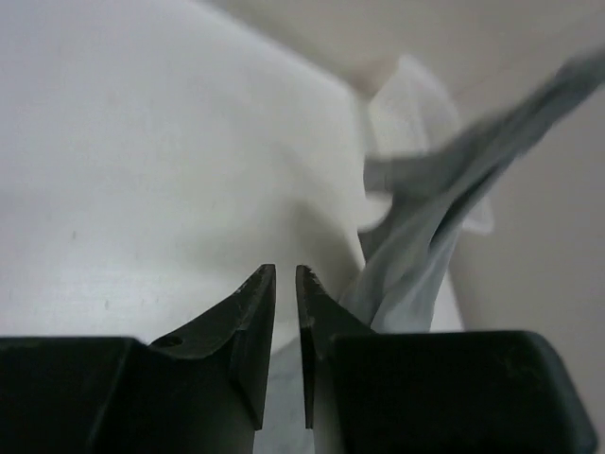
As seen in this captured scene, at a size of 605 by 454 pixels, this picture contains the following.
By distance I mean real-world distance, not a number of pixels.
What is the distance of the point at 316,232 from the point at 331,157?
0.163 meters

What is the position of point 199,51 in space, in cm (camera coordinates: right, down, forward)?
(-12.9, -24.5, 49.6)

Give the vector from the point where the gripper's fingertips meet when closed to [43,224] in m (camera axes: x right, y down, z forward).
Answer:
(-0.203, -0.023, 0.152)

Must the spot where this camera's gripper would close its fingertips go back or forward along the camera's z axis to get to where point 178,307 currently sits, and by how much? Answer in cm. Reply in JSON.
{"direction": "forward", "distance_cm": 20.8}

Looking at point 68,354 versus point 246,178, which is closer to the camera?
point 68,354

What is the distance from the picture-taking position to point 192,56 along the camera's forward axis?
1.582ft

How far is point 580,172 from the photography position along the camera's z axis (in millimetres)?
684

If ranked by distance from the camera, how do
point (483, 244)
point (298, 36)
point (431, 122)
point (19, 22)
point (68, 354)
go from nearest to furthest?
1. point (68, 354)
2. point (19, 22)
3. point (298, 36)
4. point (483, 244)
5. point (431, 122)

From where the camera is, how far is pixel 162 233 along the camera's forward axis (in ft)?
1.222

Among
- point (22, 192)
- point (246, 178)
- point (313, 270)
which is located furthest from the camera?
point (313, 270)

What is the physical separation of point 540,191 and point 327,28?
0.520m

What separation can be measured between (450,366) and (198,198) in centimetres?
40.8

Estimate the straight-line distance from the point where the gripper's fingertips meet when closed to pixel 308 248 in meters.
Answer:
0.370

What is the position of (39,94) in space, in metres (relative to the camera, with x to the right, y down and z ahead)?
(-0.234, -0.126, 0.332)

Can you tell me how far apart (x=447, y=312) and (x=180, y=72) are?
0.660 metres

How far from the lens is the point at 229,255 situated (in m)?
0.420

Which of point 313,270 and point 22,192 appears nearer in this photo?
point 22,192

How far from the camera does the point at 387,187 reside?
1.287 ft

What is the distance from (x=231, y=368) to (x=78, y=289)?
29.4cm

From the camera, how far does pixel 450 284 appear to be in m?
0.814

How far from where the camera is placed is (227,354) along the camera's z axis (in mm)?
65

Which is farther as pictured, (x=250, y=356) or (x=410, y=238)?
(x=410, y=238)

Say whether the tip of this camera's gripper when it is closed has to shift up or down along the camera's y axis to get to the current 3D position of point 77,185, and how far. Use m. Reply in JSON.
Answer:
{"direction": "up", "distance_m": 0.058}

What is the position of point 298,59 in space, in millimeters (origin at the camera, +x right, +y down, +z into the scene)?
(5, -313, 662)

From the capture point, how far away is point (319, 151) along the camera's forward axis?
0.617 meters

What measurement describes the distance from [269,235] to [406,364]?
447 millimetres

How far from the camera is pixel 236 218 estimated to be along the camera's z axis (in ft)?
1.462
